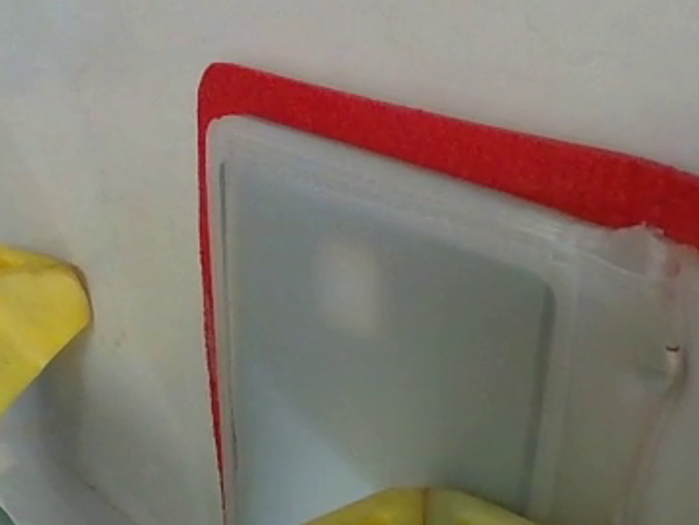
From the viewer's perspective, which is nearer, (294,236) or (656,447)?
(656,447)

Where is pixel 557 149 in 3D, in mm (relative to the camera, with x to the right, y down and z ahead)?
(21, -12, 77)

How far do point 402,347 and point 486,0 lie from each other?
0.141 ft

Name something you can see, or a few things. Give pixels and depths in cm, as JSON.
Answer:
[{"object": "open card holder", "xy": [457, 151], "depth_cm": 8.7}]

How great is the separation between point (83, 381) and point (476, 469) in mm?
128

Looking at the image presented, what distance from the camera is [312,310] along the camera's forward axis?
110 mm

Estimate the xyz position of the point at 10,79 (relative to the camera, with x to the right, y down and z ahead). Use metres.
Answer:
(-0.076, -0.041, 0.178)

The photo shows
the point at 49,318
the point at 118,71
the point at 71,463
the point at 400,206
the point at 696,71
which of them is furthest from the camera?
the point at 71,463

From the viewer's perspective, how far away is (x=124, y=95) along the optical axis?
14.3cm

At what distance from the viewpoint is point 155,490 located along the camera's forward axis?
0.587 feet

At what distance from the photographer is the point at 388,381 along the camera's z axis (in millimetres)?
101

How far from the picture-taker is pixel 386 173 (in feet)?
0.305

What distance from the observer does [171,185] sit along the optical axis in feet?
0.455

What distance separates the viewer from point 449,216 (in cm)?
8.6

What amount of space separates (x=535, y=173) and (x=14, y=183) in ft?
0.498

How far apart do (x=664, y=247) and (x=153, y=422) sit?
0.422 ft

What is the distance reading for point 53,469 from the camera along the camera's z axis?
22.9 centimetres
